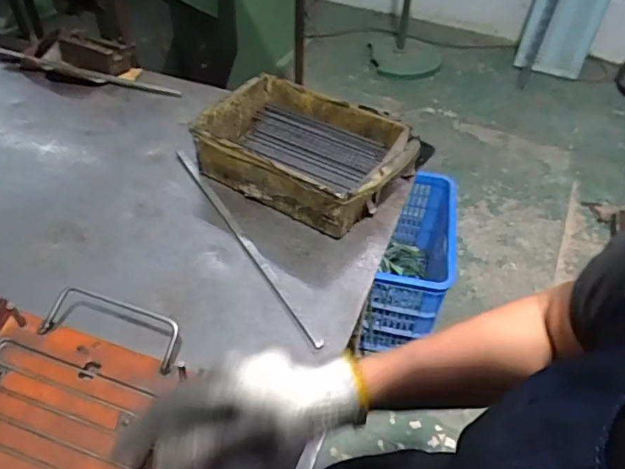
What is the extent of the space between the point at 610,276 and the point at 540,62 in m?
2.021

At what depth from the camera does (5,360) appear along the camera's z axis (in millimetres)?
461

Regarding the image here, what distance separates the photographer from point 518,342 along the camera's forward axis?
0.390 meters

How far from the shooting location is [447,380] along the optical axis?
1.262 feet

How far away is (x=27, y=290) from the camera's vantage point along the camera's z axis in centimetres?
53.3

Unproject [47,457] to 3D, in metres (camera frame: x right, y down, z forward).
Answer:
(-0.214, 0.180, 0.410)

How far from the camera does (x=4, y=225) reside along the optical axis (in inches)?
23.86

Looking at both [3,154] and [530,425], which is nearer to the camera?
[530,425]

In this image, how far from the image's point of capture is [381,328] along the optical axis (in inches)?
48.60

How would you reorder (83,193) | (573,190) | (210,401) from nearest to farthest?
(210,401), (83,193), (573,190)

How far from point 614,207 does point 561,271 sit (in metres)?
0.326

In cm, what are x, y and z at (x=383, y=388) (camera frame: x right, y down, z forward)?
(5.1, 11.1, 36.7)

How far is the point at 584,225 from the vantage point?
1.604 metres

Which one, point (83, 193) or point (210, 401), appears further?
point (83, 193)

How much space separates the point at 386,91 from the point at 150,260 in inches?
71.28

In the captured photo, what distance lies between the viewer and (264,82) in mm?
734

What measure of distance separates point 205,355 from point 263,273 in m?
0.111

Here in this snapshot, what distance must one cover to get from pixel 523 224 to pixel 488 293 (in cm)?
29.6

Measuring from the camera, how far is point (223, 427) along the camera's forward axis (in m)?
0.328

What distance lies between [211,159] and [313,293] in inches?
9.24

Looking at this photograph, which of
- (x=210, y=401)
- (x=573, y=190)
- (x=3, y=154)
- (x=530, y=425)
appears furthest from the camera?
(x=573, y=190)

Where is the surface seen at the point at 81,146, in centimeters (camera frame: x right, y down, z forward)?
(-34.0, -13.0, 73.5)
